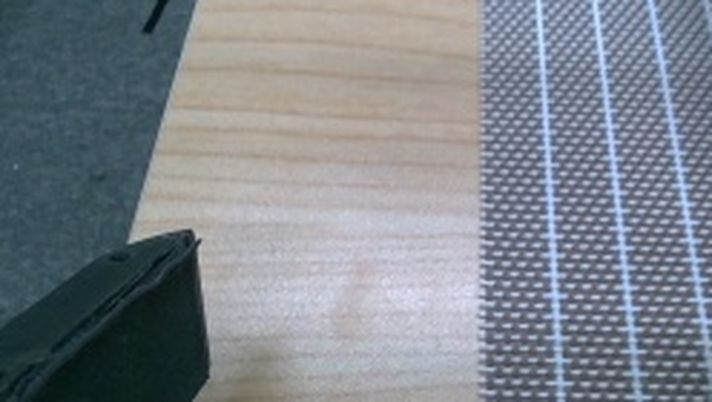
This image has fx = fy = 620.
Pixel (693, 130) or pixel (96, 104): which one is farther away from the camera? Pixel (96, 104).
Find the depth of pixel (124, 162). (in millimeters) ~942 mm.
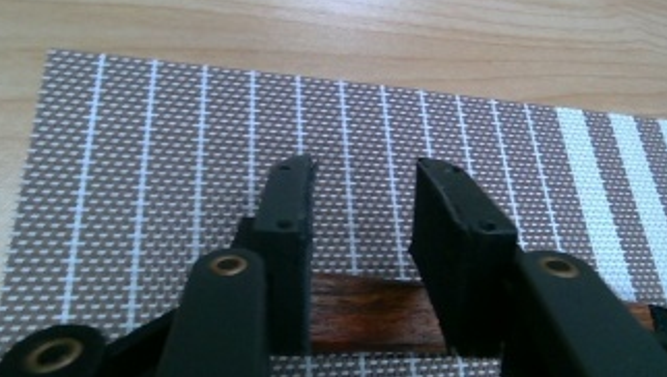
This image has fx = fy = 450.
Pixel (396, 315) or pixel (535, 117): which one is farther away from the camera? Pixel (535, 117).
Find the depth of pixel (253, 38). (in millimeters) ~129 mm.
